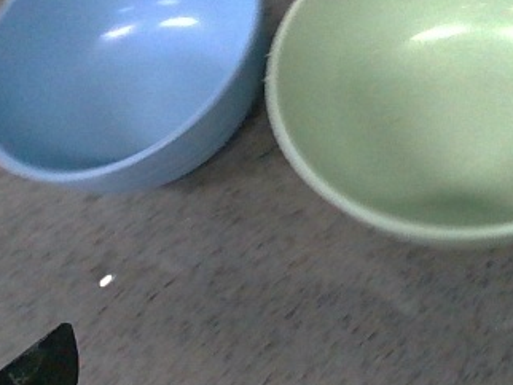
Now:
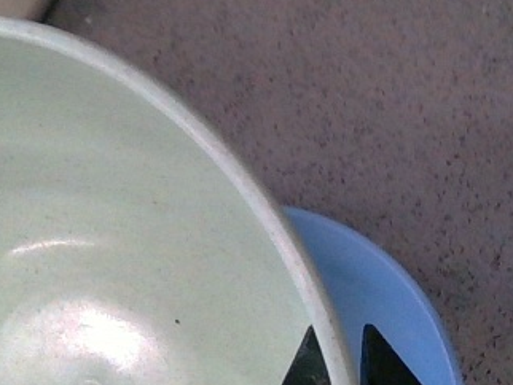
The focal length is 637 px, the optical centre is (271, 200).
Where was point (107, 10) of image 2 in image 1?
out of view
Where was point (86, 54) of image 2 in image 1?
moved
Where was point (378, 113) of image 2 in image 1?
out of view
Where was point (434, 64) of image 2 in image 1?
out of view
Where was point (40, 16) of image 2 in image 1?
out of view
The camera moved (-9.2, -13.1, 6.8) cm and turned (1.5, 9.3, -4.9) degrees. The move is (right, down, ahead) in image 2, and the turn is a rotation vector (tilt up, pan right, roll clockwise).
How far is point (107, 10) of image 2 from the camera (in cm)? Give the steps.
Same point in image 1: out of view, so can't triangulate
Depth by eye ≈ 34.4 cm
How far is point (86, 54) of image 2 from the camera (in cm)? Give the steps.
Same point in image 1: it moved, so can't triangulate
Depth by eye ≈ 8.0 cm
